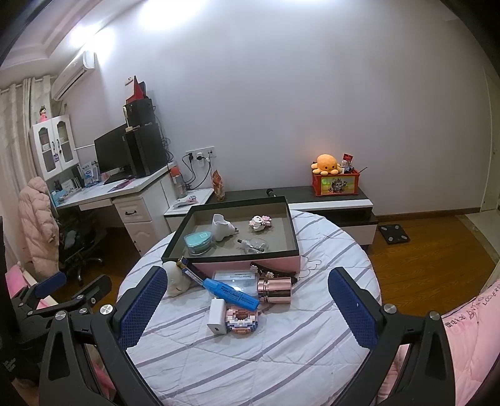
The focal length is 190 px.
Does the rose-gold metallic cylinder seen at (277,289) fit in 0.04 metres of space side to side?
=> no
